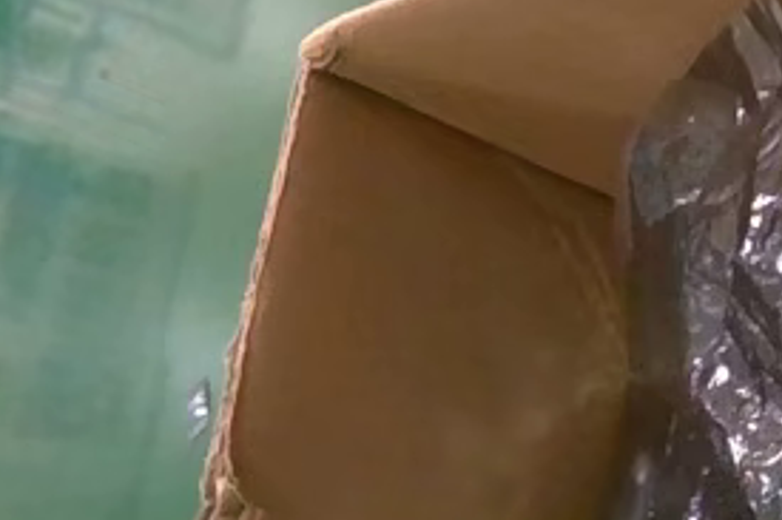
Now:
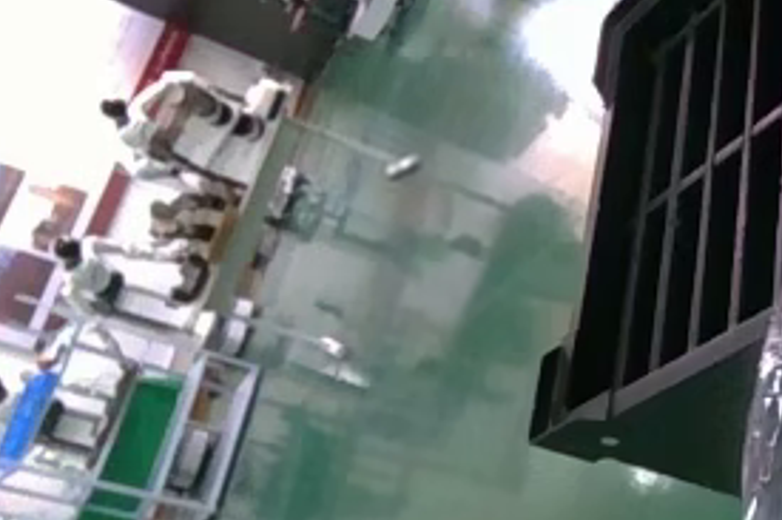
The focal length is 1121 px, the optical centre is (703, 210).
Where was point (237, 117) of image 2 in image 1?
out of view
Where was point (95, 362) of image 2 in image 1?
out of view
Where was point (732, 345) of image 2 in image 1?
out of view
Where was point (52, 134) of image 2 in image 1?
out of view
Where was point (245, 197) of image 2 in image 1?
out of view
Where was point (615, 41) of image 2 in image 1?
out of view
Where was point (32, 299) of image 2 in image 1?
out of view
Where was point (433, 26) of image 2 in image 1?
out of view
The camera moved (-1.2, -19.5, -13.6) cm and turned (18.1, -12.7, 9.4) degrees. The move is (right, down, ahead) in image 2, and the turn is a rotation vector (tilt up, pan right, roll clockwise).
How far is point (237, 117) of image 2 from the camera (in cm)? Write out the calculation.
Same point in image 1: out of view, so can't triangulate
Estimated depth: about 470.1 cm
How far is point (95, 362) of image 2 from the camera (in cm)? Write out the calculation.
Same point in image 1: out of view, so can't triangulate
Estimated depth: about 654.3 cm
